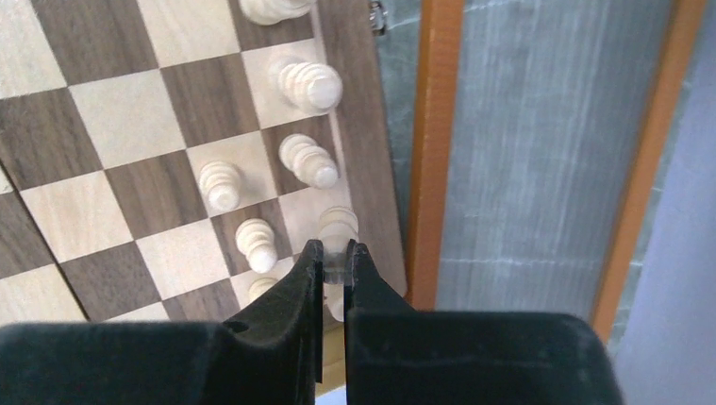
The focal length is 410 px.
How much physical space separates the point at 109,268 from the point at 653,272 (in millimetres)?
412

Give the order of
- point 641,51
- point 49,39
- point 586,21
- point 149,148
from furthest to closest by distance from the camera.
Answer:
point 641,51 > point 586,21 > point 149,148 > point 49,39

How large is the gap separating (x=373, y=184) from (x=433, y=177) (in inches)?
1.33

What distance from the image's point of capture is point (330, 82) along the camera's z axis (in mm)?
123

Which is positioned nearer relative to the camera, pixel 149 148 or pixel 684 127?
pixel 149 148

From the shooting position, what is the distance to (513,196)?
267mm

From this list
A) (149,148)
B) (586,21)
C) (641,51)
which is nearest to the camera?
(149,148)

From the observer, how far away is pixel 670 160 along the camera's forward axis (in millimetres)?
313

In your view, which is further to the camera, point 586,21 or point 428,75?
point 586,21

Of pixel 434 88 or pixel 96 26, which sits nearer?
pixel 96 26

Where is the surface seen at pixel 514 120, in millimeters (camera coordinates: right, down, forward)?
(94, -50, 246)

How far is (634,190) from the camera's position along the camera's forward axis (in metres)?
0.29

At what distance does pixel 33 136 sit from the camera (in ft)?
0.46

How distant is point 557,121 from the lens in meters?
0.26

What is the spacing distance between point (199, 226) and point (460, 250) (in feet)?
0.54

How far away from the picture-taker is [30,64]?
0.13 metres

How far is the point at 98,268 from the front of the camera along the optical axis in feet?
0.53

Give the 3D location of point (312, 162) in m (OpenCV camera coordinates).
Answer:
(-0.016, -0.014, 0.144)

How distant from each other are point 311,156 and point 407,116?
0.287 feet

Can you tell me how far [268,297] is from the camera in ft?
0.30

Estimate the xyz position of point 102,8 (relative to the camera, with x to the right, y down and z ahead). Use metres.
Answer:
(-0.085, -0.064, 0.134)

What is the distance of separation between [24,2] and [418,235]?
0.18m

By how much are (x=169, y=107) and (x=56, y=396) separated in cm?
14.0
